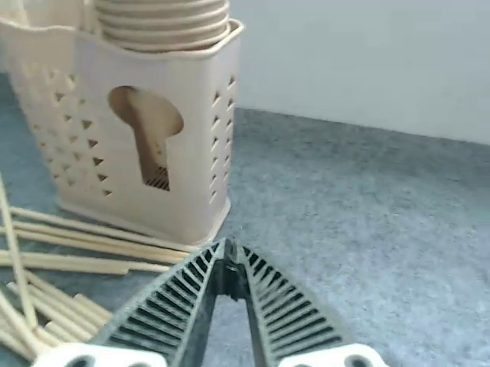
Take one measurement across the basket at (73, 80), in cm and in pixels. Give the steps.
Real size ≈ 14.4 cm
Edges: (29, 126), (232, 132)
Apparent size = √((232 - 29)² + (132 - 126)²) = 203 px
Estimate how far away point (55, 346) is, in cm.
20.5
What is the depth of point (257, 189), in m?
0.34
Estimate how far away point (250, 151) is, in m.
0.40
